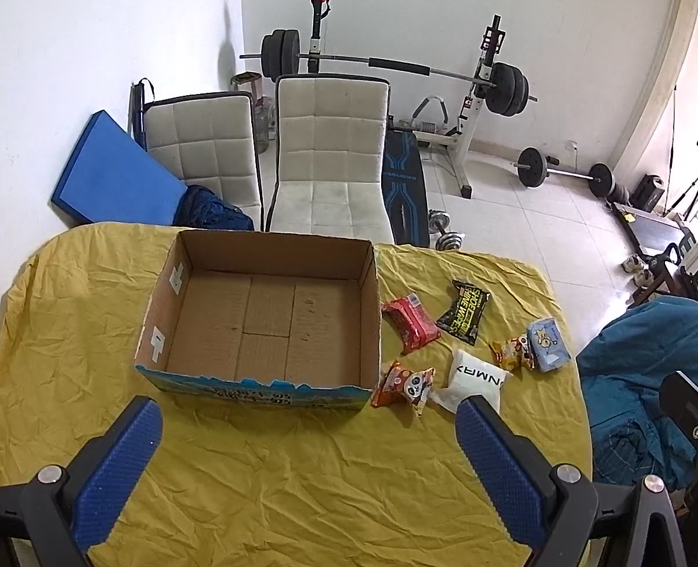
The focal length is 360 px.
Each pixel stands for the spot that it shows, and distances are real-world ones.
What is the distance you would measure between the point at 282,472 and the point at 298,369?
0.17m

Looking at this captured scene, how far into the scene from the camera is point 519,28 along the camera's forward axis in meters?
1.64

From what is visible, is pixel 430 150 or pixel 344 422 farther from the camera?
pixel 430 150

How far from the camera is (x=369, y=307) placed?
564mm

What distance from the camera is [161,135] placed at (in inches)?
38.09

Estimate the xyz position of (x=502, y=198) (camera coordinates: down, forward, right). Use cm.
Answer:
(-56.0, 216.1, 102.5)

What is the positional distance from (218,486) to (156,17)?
138.5cm

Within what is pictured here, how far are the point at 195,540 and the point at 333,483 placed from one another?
0.728 feet

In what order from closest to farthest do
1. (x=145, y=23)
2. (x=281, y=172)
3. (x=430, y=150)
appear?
1. (x=145, y=23)
2. (x=281, y=172)
3. (x=430, y=150)

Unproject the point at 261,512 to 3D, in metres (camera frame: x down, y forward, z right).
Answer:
(0.323, 0.416, -0.115)

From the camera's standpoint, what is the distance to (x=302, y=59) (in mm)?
1695

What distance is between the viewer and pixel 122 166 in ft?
2.61

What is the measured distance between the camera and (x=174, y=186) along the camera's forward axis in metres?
1.01

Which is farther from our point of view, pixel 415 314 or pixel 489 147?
pixel 489 147

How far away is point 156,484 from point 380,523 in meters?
0.34

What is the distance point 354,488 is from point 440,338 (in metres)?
0.30

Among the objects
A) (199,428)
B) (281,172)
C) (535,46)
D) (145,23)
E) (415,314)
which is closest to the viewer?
(199,428)

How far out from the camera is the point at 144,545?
1.138 feet

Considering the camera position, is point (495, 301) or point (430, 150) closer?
point (495, 301)

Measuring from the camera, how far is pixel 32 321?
1.650 ft

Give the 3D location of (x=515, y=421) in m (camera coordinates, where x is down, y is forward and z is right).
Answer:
(0.232, 0.534, 0.292)

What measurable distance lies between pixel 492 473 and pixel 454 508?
0.47 meters

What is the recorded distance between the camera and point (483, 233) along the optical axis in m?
1.91
